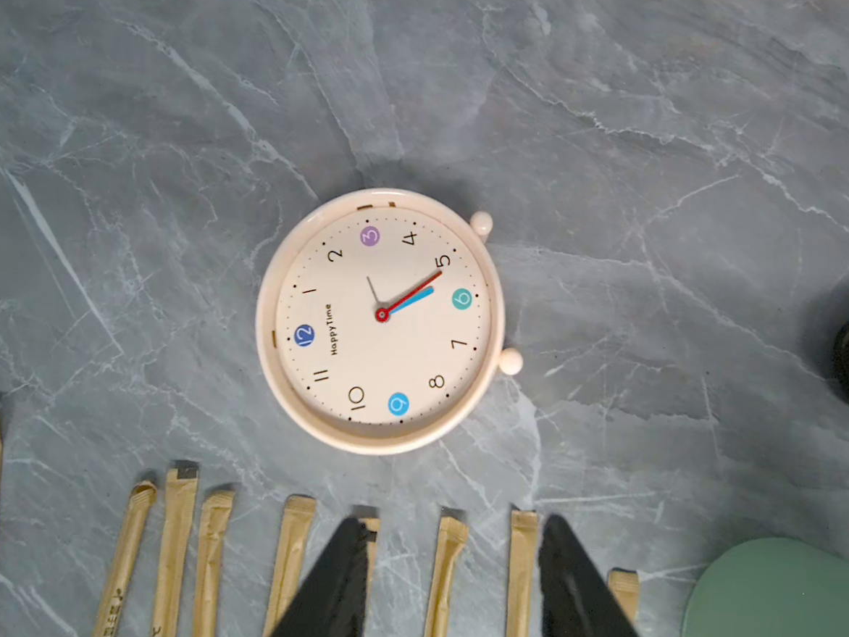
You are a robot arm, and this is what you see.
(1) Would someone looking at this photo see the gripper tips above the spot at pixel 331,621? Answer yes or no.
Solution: Yes.
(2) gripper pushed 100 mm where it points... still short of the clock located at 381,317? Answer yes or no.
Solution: Yes.
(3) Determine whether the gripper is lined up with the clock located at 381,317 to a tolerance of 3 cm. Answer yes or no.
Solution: No.
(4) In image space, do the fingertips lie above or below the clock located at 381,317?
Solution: Below.
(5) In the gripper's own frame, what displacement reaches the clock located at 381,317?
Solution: 39 mm left; 44 mm down; 143 mm forward.
